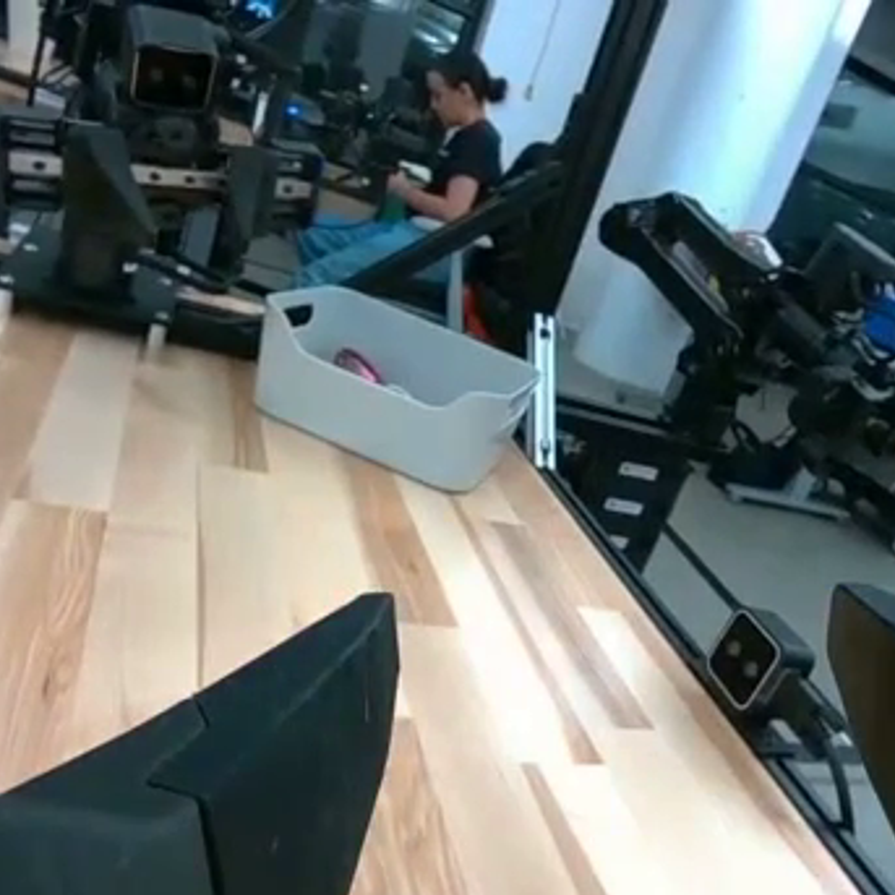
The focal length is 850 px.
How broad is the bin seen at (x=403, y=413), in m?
0.187 m

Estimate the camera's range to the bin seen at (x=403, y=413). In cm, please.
57.2 cm

